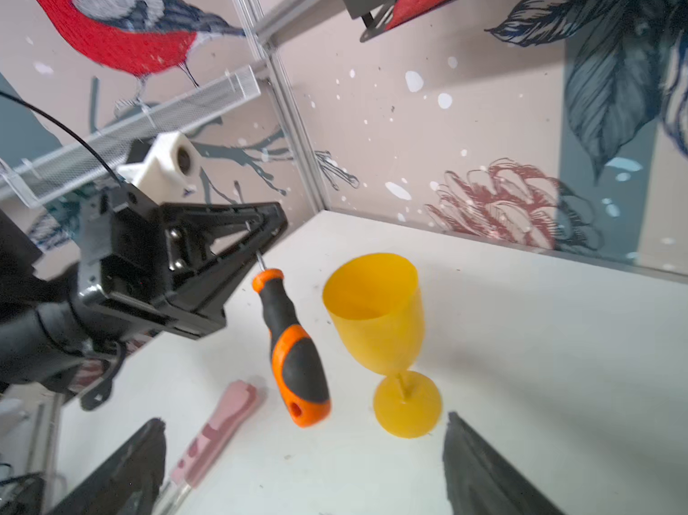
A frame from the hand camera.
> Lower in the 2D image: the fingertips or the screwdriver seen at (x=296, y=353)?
The fingertips.
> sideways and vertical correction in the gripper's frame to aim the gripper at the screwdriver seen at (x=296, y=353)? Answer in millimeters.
Left: 3 mm; down: 20 mm.
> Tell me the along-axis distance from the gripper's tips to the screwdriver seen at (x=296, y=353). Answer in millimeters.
53 mm.
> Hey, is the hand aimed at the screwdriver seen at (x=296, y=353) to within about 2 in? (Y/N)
Y.
